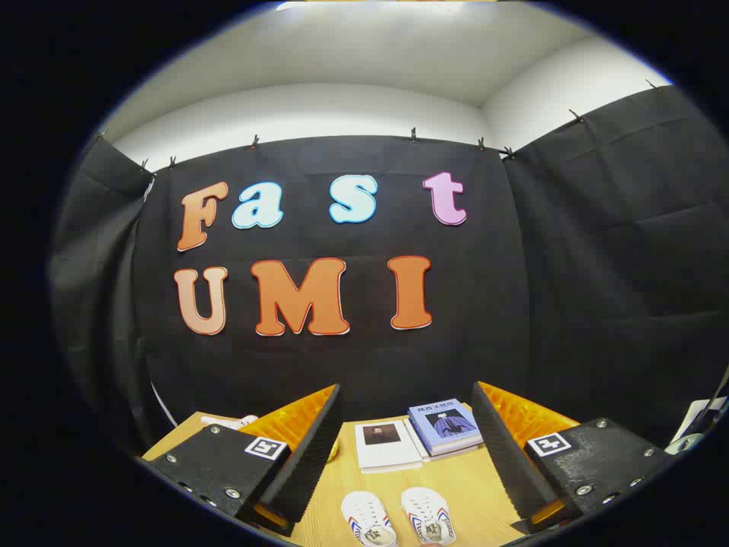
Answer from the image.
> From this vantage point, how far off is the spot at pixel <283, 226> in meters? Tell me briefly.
About 0.938 meters from the camera.
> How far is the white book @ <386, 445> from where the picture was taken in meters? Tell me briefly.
0.536 meters or so.
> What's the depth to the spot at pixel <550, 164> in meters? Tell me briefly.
Roughly 0.873 meters from the viewpoint.
